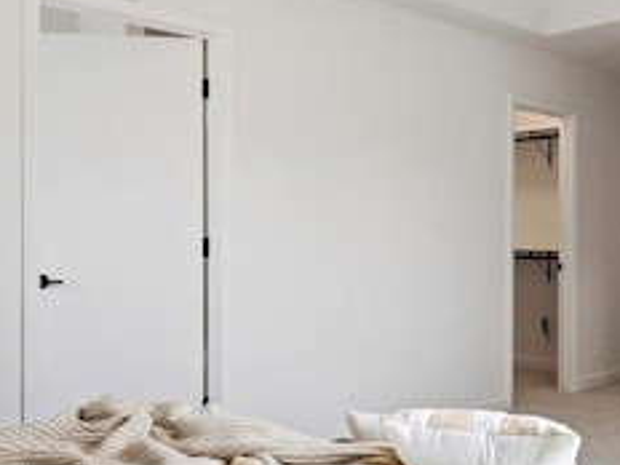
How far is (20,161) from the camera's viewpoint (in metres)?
3.33

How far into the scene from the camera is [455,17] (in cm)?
465

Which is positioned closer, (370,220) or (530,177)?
(370,220)

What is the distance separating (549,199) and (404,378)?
3075 millimetres

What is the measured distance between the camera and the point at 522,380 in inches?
237

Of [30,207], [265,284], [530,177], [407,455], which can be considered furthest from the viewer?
[530,177]

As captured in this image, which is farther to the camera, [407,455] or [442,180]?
[442,180]

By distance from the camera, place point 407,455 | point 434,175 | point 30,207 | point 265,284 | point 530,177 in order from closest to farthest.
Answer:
point 407,455 → point 30,207 → point 265,284 → point 434,175 → point 530,177

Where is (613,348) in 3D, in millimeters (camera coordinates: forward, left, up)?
(5923, -2329, -894)

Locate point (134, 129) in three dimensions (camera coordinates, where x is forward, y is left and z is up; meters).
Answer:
(3.77, 0.73, 0.45)

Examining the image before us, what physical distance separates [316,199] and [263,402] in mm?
1030

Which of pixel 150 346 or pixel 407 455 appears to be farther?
pixel 150 346

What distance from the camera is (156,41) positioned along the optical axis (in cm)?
380

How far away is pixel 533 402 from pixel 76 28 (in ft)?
11.5

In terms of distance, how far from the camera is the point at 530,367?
670cm

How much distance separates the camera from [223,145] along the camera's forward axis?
12.7ft

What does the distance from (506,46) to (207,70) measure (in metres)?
2.14

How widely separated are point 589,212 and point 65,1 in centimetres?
378

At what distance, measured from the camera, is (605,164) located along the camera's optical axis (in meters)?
5.81

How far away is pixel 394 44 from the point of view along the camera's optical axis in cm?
451

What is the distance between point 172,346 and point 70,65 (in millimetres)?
1276

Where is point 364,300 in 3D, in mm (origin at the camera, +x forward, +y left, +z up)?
(4368, -313, -364)

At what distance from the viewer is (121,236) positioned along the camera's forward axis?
371 centimetres
